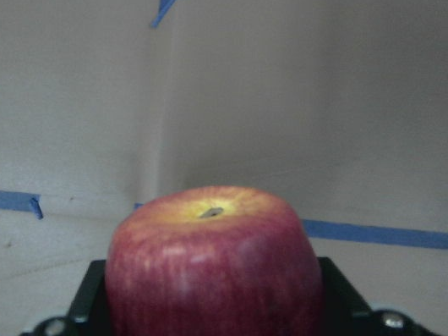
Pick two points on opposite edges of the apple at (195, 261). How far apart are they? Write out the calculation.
Physical size ≈ 7.3 cm
Edges: (106, 261), (317, 261)
Size in the image = 317 − 106 = 211 px
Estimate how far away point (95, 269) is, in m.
0.14
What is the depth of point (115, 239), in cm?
14.4
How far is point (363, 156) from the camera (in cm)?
21.6
